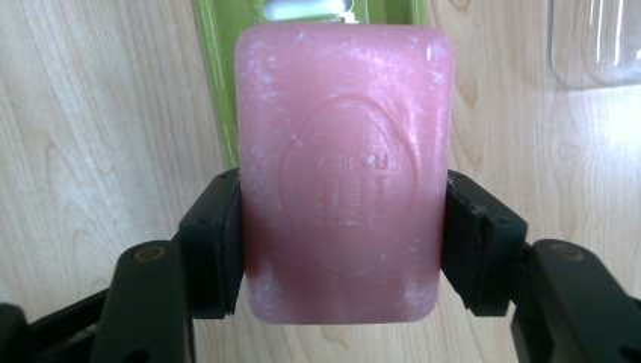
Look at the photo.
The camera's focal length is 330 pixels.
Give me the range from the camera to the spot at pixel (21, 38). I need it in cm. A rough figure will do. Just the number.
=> 15
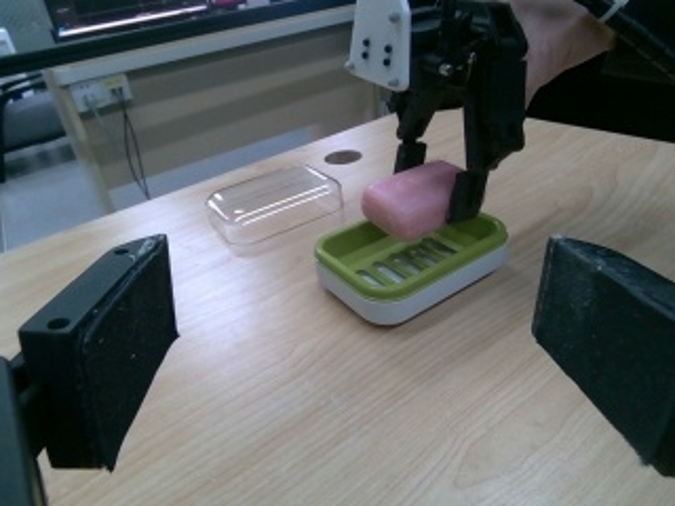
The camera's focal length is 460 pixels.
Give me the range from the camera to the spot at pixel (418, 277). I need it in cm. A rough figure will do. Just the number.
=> 31
